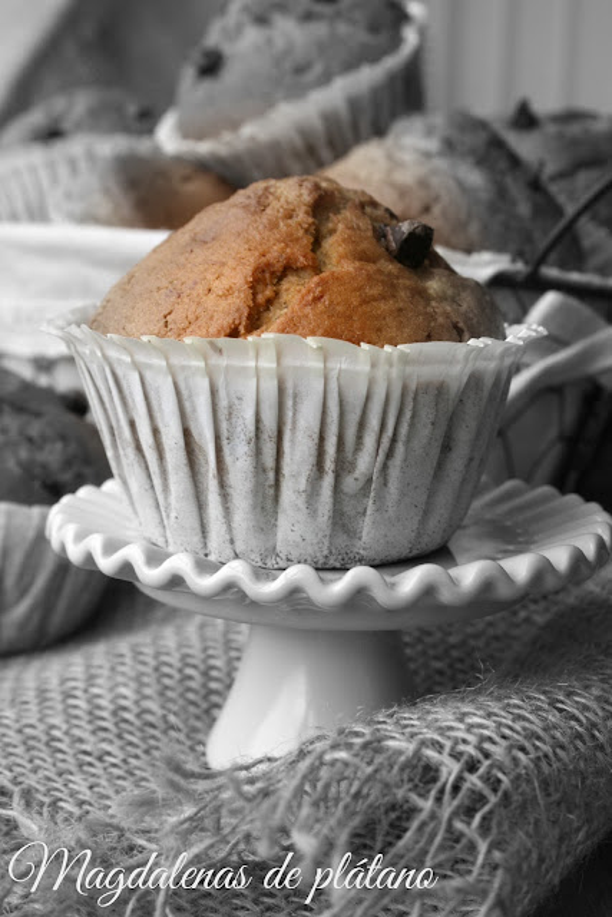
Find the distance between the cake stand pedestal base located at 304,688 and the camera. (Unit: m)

0.261

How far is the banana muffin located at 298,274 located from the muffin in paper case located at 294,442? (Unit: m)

0.028

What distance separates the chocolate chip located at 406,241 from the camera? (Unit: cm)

25.3

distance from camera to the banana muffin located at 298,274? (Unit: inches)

9.8

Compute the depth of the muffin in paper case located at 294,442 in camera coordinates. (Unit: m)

0.239

